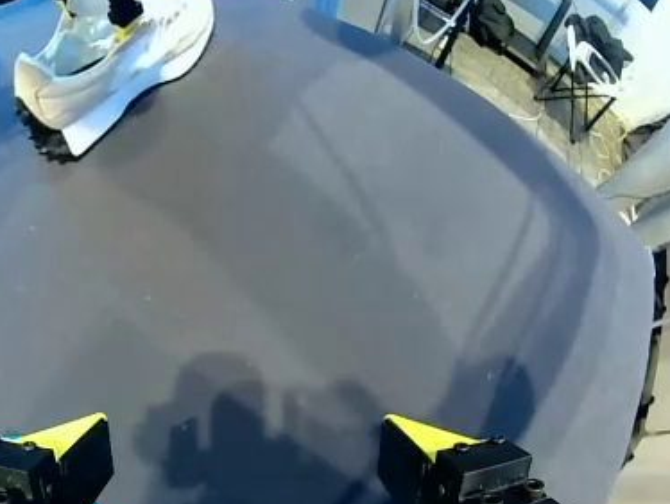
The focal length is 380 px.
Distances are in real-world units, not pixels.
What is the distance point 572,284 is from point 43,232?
584mm

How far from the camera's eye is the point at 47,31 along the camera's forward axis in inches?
15.45

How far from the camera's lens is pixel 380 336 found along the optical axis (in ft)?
1.04

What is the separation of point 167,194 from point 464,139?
35.2 centimetres

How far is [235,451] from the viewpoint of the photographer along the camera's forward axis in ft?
0.83

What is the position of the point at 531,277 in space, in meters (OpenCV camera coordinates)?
(0.223, 0.023, 0.386)

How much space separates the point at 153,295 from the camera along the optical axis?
285 millimetres

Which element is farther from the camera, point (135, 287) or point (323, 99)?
point (323, 99)

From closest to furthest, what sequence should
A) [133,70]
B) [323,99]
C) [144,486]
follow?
1. [144,486]
2. [133,70]
3. [323,99]

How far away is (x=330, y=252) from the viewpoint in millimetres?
338

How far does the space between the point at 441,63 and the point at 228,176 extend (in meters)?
1.27

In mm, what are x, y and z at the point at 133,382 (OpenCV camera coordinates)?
(-155, 103, 254)

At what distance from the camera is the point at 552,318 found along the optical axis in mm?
374

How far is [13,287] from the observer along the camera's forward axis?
252 millimetres

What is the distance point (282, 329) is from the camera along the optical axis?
0.30 meters

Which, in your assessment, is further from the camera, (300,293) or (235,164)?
(235,164)

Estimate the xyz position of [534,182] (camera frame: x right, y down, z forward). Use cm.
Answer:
(27.0, -9.3, 44.9)

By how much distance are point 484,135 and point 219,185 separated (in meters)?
0.34

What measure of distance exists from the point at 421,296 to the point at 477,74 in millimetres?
1933

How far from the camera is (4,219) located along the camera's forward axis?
0.27 m

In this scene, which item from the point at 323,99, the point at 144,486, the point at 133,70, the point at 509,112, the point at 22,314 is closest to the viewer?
the point at 144,486

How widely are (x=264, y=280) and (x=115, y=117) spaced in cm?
24.1

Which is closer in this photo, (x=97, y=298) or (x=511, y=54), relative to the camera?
(x=97, y=298)
